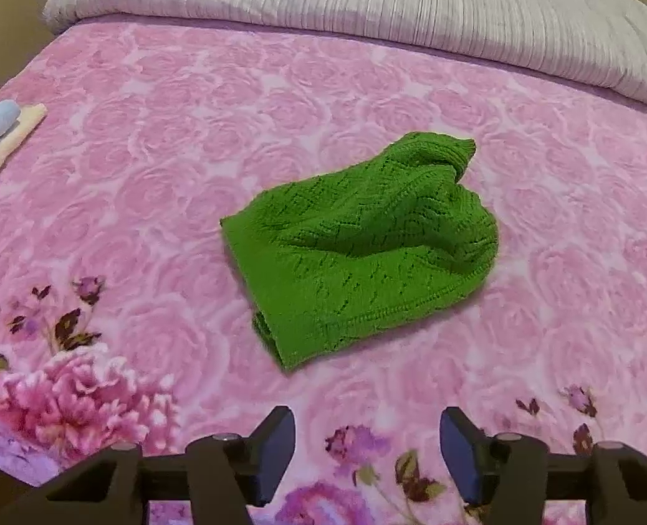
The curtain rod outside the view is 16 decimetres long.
**Question:** When you look at this photo, can you tell me which of the two, the spot at pixel (312,507) or the spot at pixel (349,395), is positioned farther away from the camera that took it?
**Answer:** the spot at pixel (349,395)

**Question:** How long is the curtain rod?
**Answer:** The curtain rod is 16 decimetres long.

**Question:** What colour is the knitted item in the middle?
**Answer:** The knitted item is green.

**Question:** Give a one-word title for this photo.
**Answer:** Bed

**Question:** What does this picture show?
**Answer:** A crumpled green knitted item lies on a pink floral bedspread, with two dark gripper fingers at the bottom edge and a pale striped fabric item along the top.

**Question:** Does the camera see the spot at pixel (412,192) at a greater distance than the spot at pixel (469,76)? Yes or no?
**Answer:** no

**Question:** From this vantage point, how far off is the spot at pixel (424,125)?
**Answer:** 75 cm

**Question:** Who's farther from the camera here, the pink rose-patterned bedspread at (627,231) or the spot at pixel (566,326)?
**Answer:** the pink rose-patterned bedspread at (627,231)

